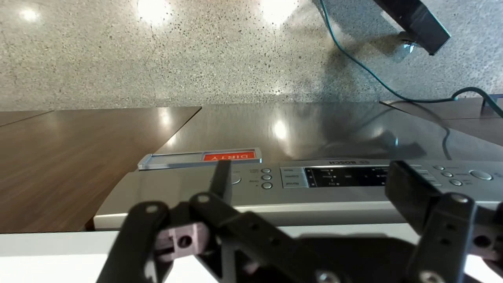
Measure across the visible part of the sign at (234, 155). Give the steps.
True size ≈ 7.8 cm
Edges: (203, 157), (255, 154)
Size in the image = √((255 − 203)² + (157 − 154)²) = 52 px
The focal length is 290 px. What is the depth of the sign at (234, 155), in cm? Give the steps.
Distance from the camera = focal length × true size / size in the image = 290 × 7.8 / 52 = 43.5 cm
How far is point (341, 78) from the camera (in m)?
1.044
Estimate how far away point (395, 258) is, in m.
0.086
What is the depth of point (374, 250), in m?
0.089
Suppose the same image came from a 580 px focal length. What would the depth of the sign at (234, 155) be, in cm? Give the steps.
Distance from the camera = focal length × true size / size in the image = 580 × 7.8 / 52 = 87.0 cm
